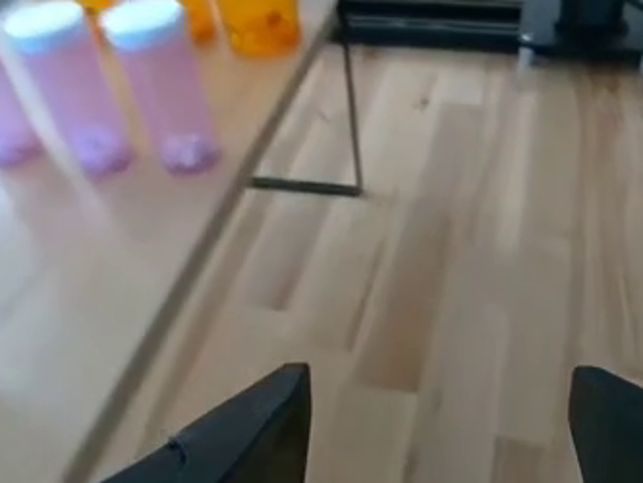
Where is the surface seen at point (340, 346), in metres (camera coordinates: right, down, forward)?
(0.012, 0.062, 0.368)

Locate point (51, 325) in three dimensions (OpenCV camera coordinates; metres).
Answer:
(-0.087, 0.028, 0.213)

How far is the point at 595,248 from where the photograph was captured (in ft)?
1.295

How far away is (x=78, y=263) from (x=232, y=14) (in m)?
0.151

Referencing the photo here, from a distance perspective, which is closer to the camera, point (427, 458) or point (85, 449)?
point (85, 449)

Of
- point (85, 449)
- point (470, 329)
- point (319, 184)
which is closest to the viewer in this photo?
point (85, 449)

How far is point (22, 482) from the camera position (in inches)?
6.82

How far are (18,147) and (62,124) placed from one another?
0.111 feet

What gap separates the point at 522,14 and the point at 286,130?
25.1 cm

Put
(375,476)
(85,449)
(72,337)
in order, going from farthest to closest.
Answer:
(375,476)
(72,337)
(85,449)

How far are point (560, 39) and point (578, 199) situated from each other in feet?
0.629

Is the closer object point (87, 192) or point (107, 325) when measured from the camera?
point (107, 325)

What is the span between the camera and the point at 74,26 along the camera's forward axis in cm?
23.5

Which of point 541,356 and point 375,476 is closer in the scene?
point 375,476

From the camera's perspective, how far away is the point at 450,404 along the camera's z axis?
1.078 feet

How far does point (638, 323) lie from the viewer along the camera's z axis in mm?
347

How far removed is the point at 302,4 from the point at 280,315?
181 mm

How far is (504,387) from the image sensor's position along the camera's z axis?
1.087ft

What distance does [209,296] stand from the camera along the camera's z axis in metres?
0.413

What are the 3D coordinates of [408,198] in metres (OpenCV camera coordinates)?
(0.064, -0.031, 0.455)

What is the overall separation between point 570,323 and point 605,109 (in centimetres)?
23.3

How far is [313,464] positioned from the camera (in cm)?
31.6

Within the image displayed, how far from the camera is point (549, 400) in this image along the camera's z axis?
321mm
